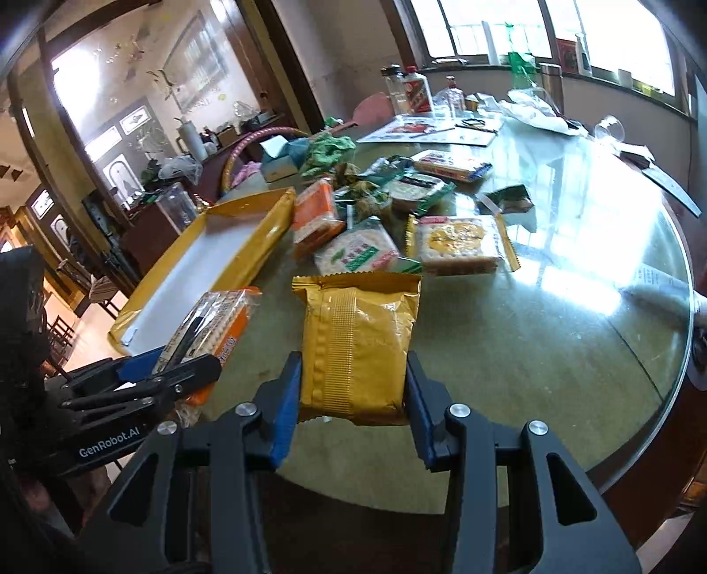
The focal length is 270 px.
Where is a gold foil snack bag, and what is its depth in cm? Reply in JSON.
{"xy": [359, 319], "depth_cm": 11.3}
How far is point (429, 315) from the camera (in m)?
0.25
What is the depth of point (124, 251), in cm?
103.4
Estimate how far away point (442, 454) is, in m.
0.06
